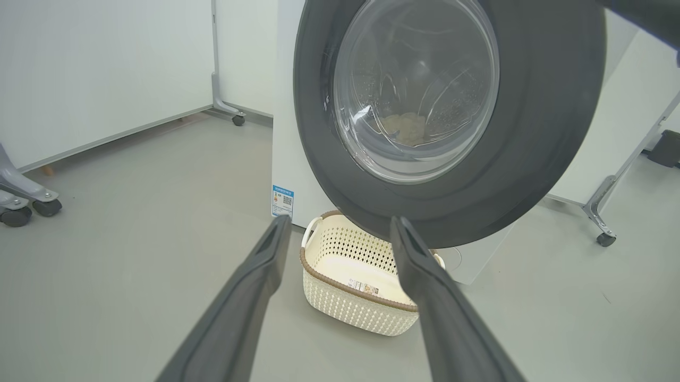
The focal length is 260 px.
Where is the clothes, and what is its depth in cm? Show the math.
Pixel: (405, 128)
Edges: (375, 129), (424, 129)
Apparent span = 424 − 375 = 49 px
Real span ≈ 10.6 cm
Distance = focal length × real span ÷ apparent span = 260 × 10.6 ÷ 49 = 56.2 cm
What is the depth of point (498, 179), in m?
0.309
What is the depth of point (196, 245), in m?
0.691
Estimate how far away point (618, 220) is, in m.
1.176
